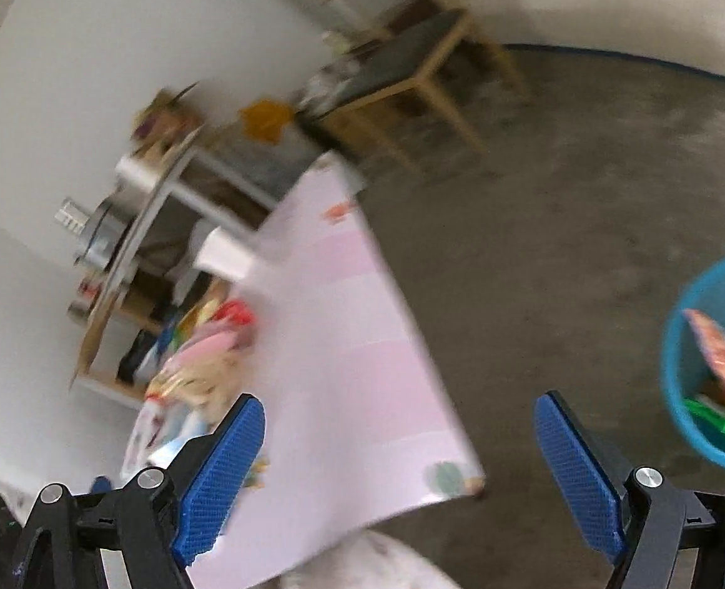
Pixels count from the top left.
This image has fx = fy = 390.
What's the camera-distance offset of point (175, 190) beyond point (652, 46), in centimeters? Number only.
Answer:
46.1
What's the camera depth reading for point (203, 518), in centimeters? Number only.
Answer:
6.9
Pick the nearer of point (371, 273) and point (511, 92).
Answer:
point (371, 273)
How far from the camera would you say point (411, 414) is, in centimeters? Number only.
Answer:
22.7
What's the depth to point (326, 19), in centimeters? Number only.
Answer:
181.3
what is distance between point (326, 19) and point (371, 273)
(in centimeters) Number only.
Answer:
217.6
